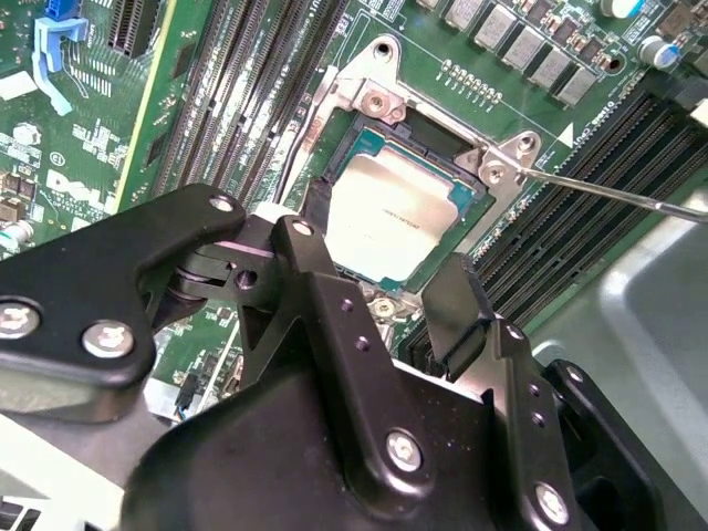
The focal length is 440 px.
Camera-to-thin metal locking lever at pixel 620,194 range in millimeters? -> 108
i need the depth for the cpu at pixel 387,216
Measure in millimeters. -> 154
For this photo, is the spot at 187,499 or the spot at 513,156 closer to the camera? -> spot at 187,499
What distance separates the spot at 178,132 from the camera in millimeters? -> 143
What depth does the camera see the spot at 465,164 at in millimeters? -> 147
